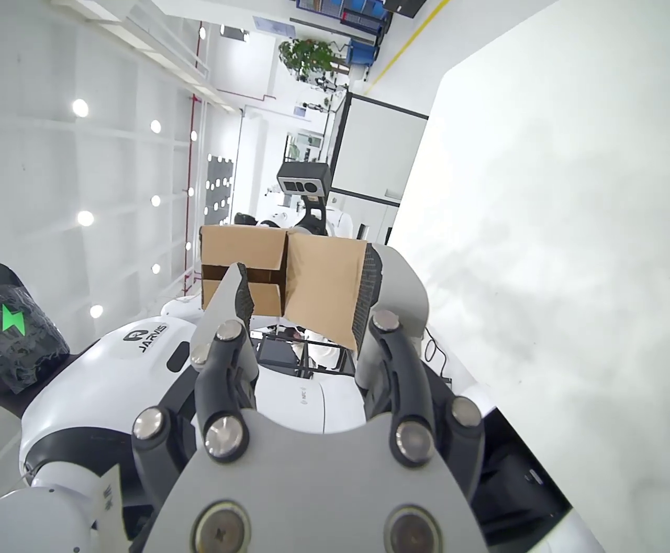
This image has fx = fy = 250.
Operator: Which one's further back, the surface at (x=148, y=95) or the surface at (x=567, y=245)?
Robot: surface at (x=148, y=95)
Operator: How far off is the surface at (x=564, y=198) from whoever took this picture, in metres?
Robot: 0.30
Operator: Give me the depth of the surface at (x=334, y=40). Use metres.
Robot: 4.24
Operator: Check the photo: how much farther is the surface at (x=52, y=179) than the surface at (x=367, y=163), in metres?
Robot: 2.14
Operator: What's the as-the-crow-flies distance from the surface at (x=334, y=40) to the surface at (x=52, y=179), in metres?
Robot: 4.89
Operator: Check: the surface at (x=89, y=128) nearer than 7 m to camera? Return a boolean.
Robot: True
